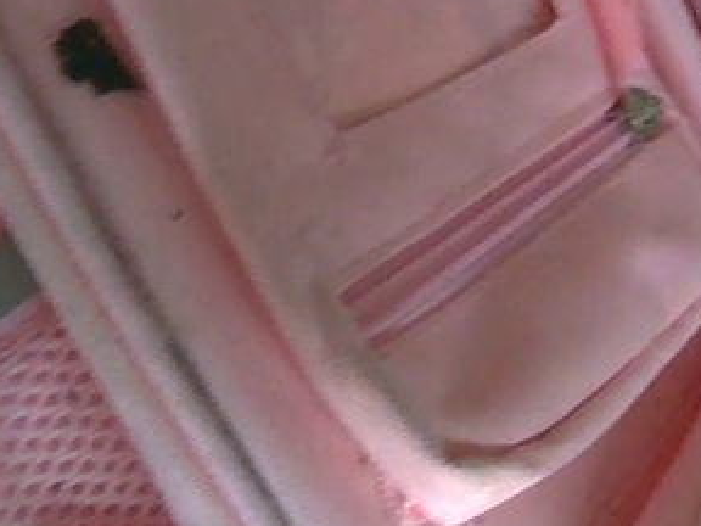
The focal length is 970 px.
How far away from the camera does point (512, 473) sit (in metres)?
0.146

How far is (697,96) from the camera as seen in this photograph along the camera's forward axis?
0.697 feet

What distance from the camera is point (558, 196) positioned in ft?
0.562

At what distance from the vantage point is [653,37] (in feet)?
0.678

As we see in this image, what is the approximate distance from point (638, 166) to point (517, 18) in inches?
1.51

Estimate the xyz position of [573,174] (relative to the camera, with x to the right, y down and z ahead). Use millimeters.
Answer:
(42, -17, 176)

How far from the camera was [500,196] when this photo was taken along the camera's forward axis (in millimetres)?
164

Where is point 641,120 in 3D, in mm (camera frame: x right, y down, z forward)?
(60, -30, 194)

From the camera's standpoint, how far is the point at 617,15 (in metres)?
0.199

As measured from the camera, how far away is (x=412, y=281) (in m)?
0.154

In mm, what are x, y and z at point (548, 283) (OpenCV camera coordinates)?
(34, 3, 161)

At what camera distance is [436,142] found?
161 mm

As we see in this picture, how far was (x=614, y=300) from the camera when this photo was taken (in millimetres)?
168
